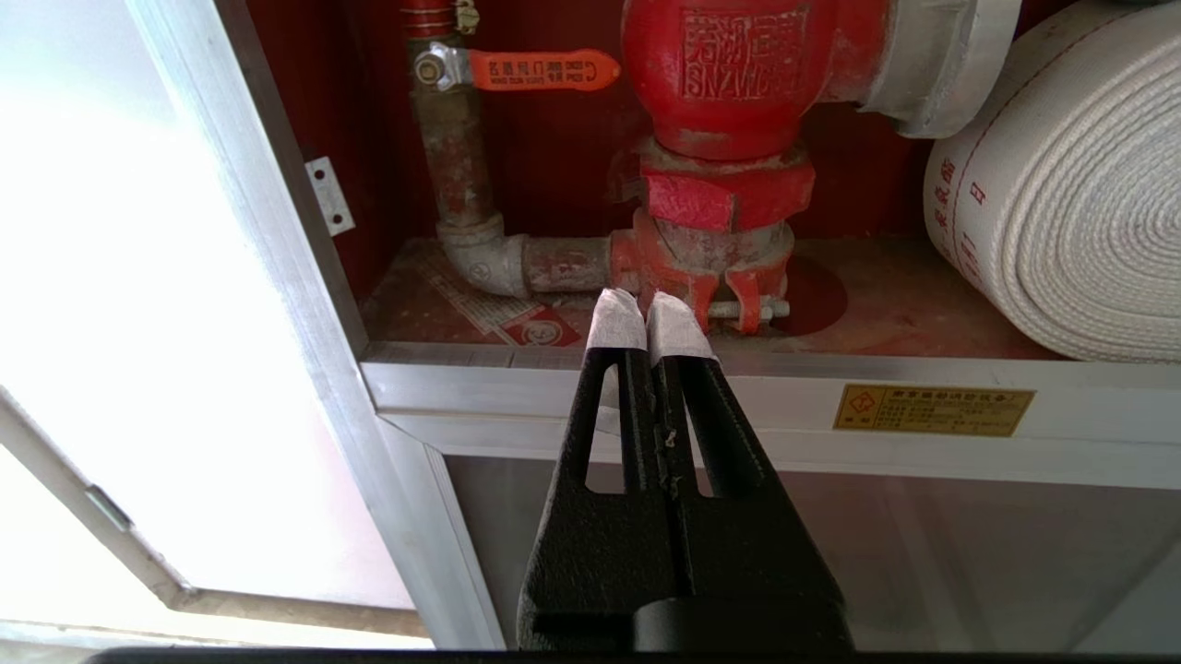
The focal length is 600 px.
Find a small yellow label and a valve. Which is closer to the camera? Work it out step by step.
Small yellow label: pixel (932, 410), depth ≈ 31.4 cm
Valve: pixel (729, 84), depth ≈ 26.0 cm
Compare the depths: 26.0 < 31.4
Closer: valve
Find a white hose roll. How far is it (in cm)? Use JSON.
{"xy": [1070, 212], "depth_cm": 27.9}
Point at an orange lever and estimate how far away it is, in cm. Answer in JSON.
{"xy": [540, 68], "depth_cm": 27.5}
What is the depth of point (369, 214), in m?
0.406
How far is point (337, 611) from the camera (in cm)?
103.0
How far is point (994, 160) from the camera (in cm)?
29.1
